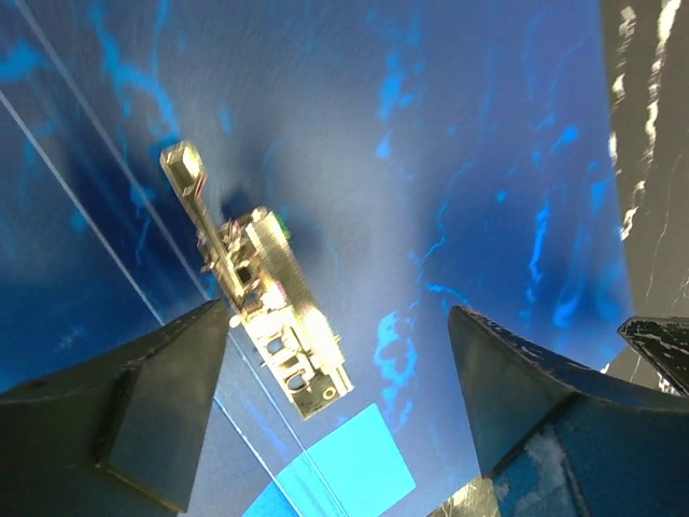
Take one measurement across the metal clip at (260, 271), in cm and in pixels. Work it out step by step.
Physical size ≈ 3.0 cm
Edge pixels: (223, 290), (294, 256)
Apparent size = √((294 − 223)² + (290 − 256)²) = 79 px
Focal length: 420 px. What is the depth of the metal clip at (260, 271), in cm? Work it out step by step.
Distance from the camera = focal length × physical size ÷ apparent size = 420 × 3.0 ÷ 79 = 15.9 cm
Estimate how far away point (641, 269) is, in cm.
29.6
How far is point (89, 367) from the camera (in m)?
0.09
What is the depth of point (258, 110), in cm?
15.4
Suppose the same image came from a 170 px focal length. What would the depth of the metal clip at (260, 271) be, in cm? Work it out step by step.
Distance from the camera = focal length × physical size ÷ apparent size = 170 × 3.0 ÷ 79 = 6.5 cm
